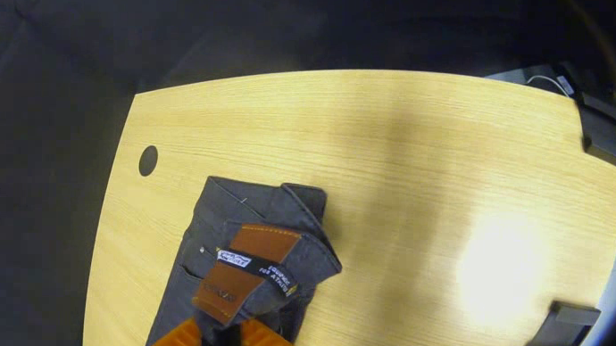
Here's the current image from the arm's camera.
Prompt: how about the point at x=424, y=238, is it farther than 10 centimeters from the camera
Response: Yes.

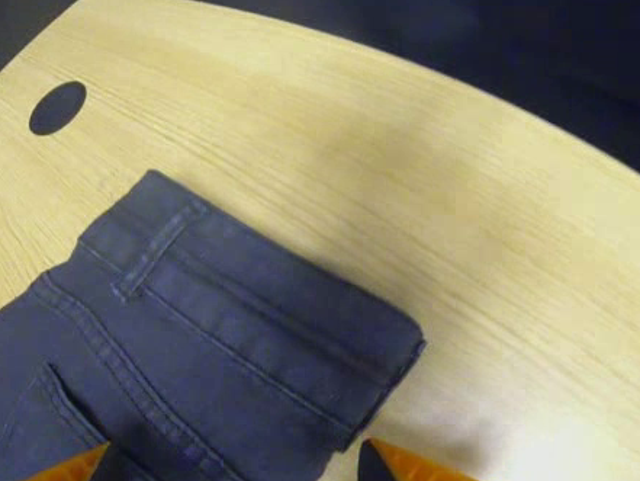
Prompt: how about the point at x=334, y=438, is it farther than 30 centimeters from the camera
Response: No.

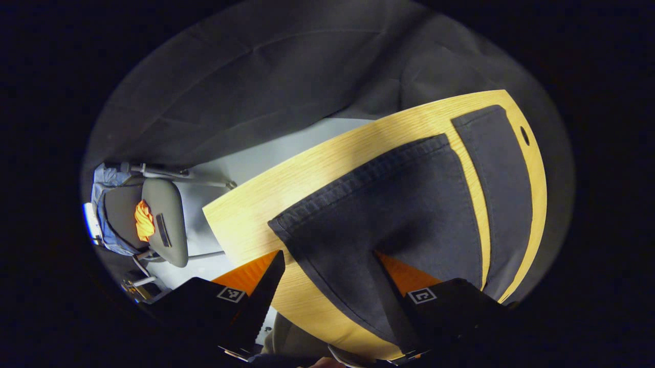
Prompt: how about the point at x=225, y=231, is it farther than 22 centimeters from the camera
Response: No.

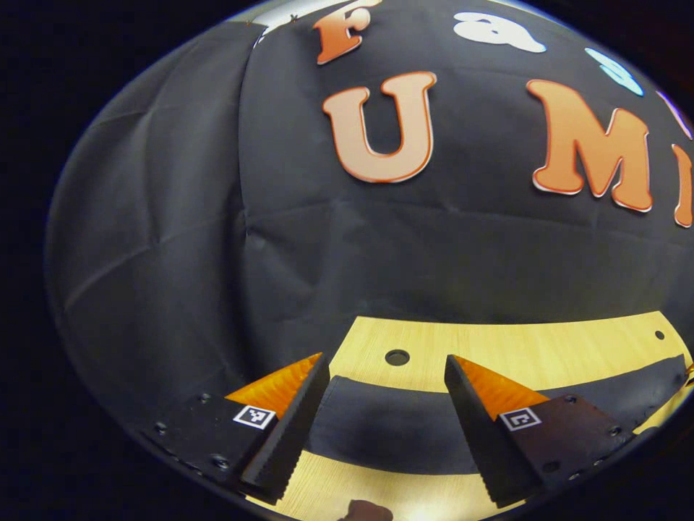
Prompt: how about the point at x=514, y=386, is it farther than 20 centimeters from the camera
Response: No.

